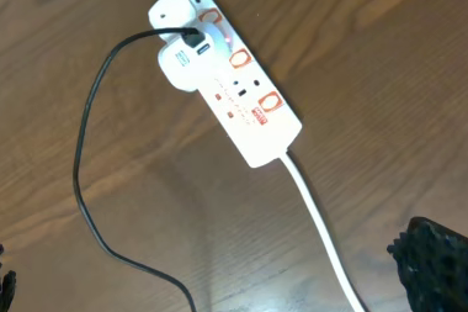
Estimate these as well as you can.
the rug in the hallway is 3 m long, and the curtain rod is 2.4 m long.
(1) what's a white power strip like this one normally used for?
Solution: it's used to power several devices from one wall outlet.
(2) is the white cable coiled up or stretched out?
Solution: it's stretched out, not coiled up.
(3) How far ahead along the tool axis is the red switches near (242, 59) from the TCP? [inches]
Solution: Approximately 13 inches.
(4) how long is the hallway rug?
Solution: the hallway rug is 3 m long.
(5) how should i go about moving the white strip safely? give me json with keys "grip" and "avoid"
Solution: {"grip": "hold the plastic body by its sides", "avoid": "pulling on the cables or touching the socket holes"}
